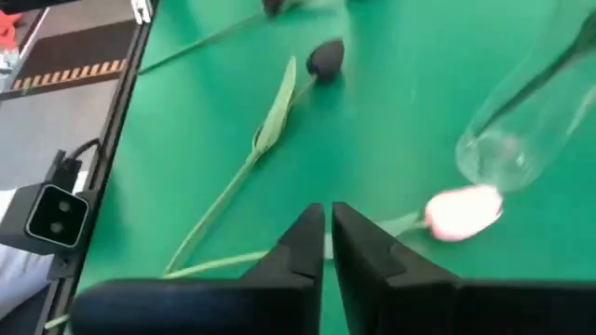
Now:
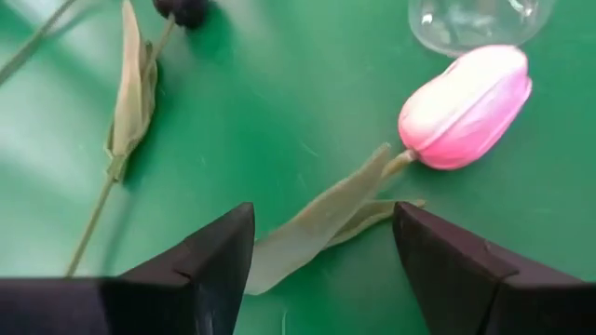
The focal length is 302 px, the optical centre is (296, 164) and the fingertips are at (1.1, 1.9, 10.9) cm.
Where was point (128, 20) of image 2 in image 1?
[291, 71]
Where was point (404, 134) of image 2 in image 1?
[428, 212]
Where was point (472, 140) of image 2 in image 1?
[461, 229]
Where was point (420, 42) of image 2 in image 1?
[456, 164]
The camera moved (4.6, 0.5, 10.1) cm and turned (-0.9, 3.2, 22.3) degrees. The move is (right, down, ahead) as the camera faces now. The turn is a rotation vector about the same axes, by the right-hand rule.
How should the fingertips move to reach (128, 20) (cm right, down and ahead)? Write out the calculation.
Match in image 1: (291, 71)
Lens distortion: small
Without the rotation = (291, 71) rotated by (0.9, -3.2, -22.3) degrees = (238, 78)
Parallax in x = 238 - 128 = 110 px
Pixels from centre = 238 - 296 = -58 px
Depth = (focal length * move right - pixels from centre * move ahead) / parallax = (302 * 4.6 - (-58) * 10.1) / 110 = (1389.2 - (-585.8)) / 110 = 1975 / 110 = 18.0 cm
Right of the camera = (x - centre x) * depth / focal length = (128 - 296) * 18.0 / 302 = -10.0 cm
Down from the camera = (y - centre y) * depth / focal length = (20 - 164) * 18.0 / 302 = -8.6 cm
From the fingertips = (right, down, depth) - fingertips = (-10.0, -8.6, 18.0) - (1.1, 1.9, 10.9) = (-11.1, -10.5, 7.1) cm
Between the fingers? no
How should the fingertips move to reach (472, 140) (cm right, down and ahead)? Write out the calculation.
Match in image 1: (461, 229)
Lens distortion: small, but the shift is too small to rely on once the turn is undone
Estimated depth ~ 10.4 cm
Right of the camera = (x - centre x) * depth / focal length = (472 - 296) * 10.4 / 302 = 6.1 cm
Down from the camera = (y - centre y) * depth / focal length = (140 - 164) * 10.4 / 302 = -0.8 cm
From the fingertips = (right, down, depth) - fingertips = (6.1, -0.8, 10.4) - (1.1, 1.9, 10.9) = (5.0, -2.7, -0.5) cm
Between the fingers? no
